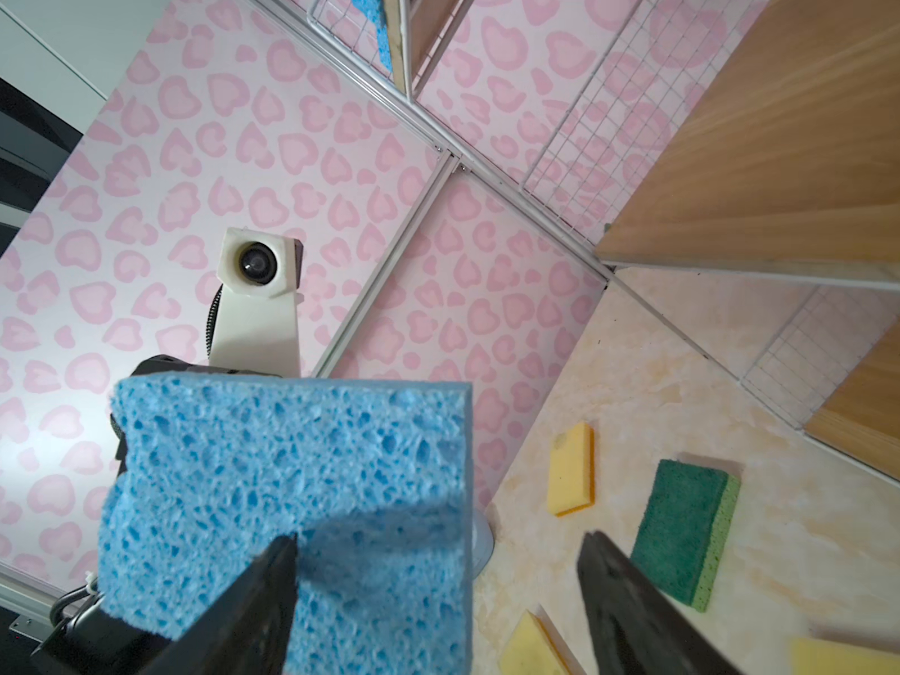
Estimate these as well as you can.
Give me the fingertip distance to the green sponge located at 695,493. Reply in plain English.

The gap from the gripper tips to the green sponge located at 695,493 is around 370 millimetres.

Give me the fingertip distance to the blue sponge located at 256,458. Reply in plain English.

The gap from the gripper tips to the blue sponge located at 256,458 is around 51 millimetres.

